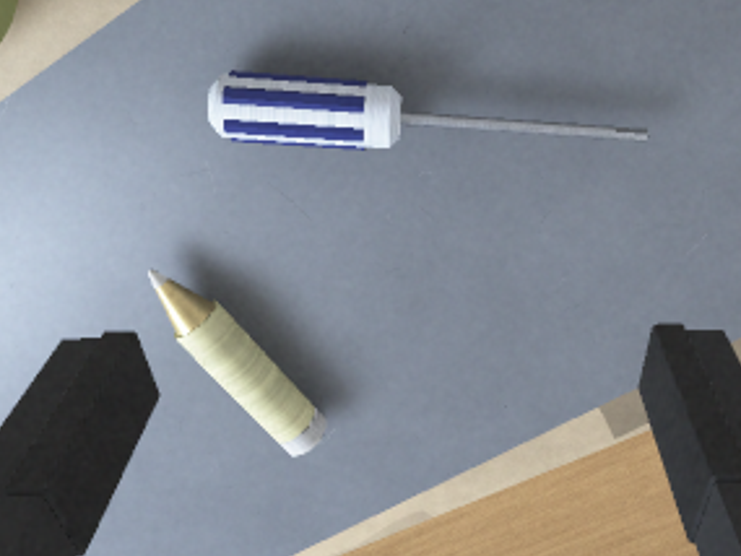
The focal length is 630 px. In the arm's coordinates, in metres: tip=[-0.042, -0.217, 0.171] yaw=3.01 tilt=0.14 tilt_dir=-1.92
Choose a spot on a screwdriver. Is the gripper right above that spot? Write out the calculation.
Screwdriver: at (349, 115)
Spot straight below the gripper: (409, 185)
Error right in the picture ≈ -0.015 m
Error up in the picture ≈ 0.029 m
Picture right, in the arm's axes = (cos(yaw), sin(yaw)) = (cos(3.01), sin(3.01)) = (-0.991, 0.131)
Picture up, in the arm's axes = (-sin(yaw), cos(yaw)) = (-0.131, -0.991)
Move = error right × picture right + error up × picture up = -0.015 × (-0.991, 0.131) + 0.029 × (-0.131, -0.991) = (0.011, -0.031) m
Target = tip + move = (-0.042, -0.217) + (0.011, -0.031) = (-0.031, -0.248) m
Distance to move = √(0.011² + (-0.031)²) = 0.033 m
Lined up (within 0.02 m)? 0.033 ≥ 0.02, so no
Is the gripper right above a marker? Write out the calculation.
Marker: at (240, 367)
Spot straight below the gripper: (409, 185)
Error right in the picture ≈ -0.059 m
Error up in the picture ≈ -0.059 m
Picture right, in the arm's axes = (cos(yaw), sin(yaw)) = (cos(3.01), sin(3.01)) = (-0.991, 0.131)
Picture up, in the arm's axes = (-sin(yaw), cos(yaw)) = (-0.131, -0.991)
Move = error right × picture right + error up × picture up = -0.059 × (-0.991, 0.131) + (-0.059) × (-0.131, -0.991) = (0.066, 0.051) m
Target = tip + move = (-0.042, -0.217) + (0.066, 0.051) = (0.024, -0.166) m
Distance to move = √(0.066² + 0.051²) = 0.083 m
Lined up (within 0.02 m)? 0.083 ≥ 0.02, so no
